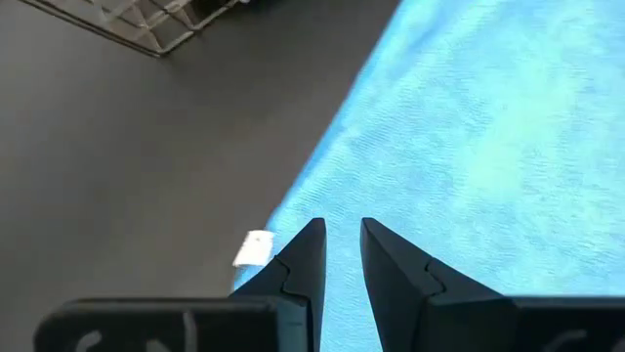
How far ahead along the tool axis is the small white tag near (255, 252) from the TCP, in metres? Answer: Still 0.081 m.
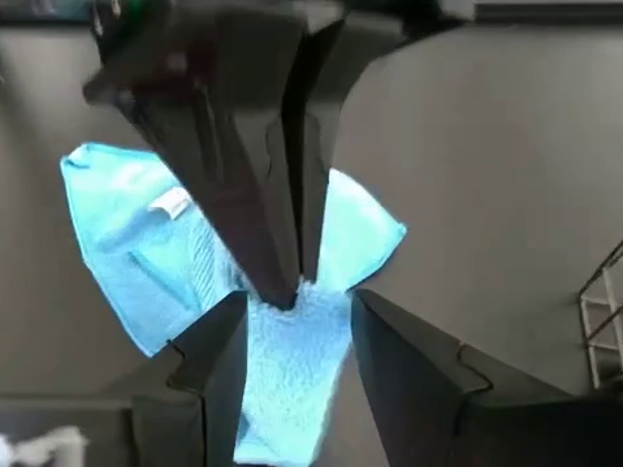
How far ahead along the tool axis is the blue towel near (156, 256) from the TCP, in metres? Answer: Still 0.157 m.
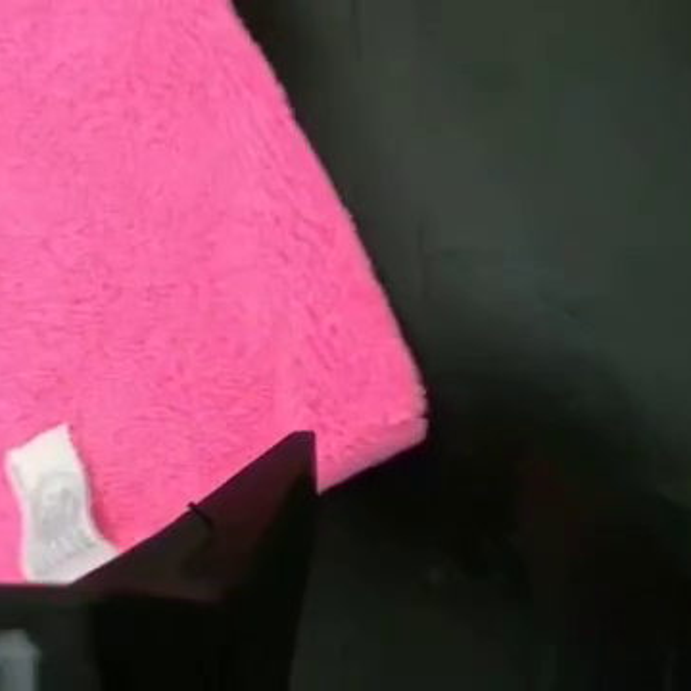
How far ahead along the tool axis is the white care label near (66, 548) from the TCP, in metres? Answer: Still 0.026 m.
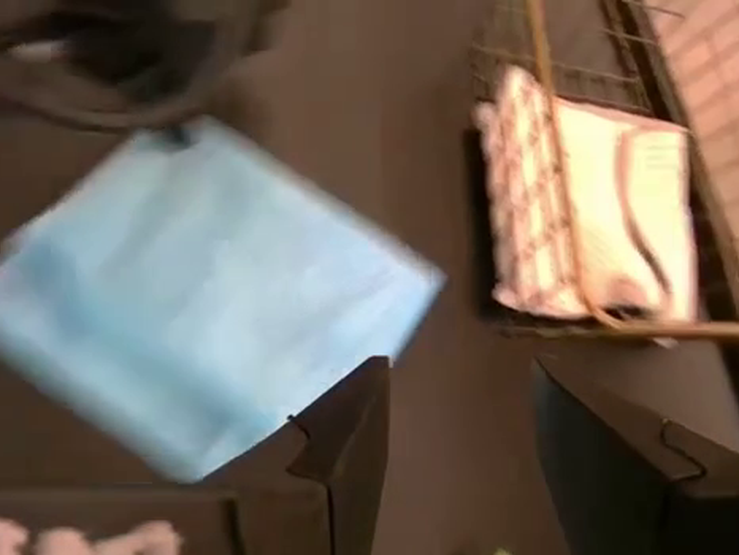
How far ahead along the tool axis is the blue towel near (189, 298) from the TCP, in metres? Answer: Still 0.156 m.
